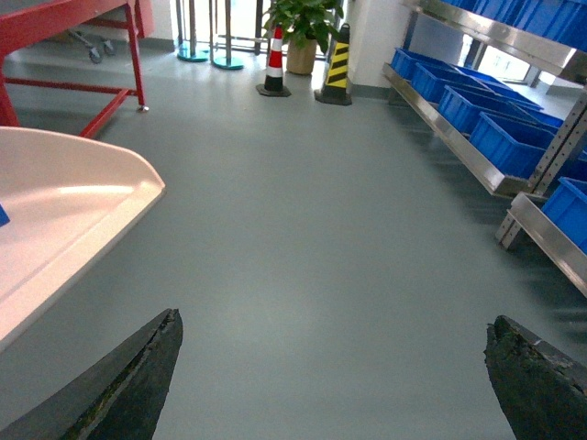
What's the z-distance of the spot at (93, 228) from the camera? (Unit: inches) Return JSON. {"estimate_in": 9.8}
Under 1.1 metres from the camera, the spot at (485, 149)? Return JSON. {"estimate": false}
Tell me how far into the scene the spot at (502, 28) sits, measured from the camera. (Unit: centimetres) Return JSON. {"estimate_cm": 166.8}
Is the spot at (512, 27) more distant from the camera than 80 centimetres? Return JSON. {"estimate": true}
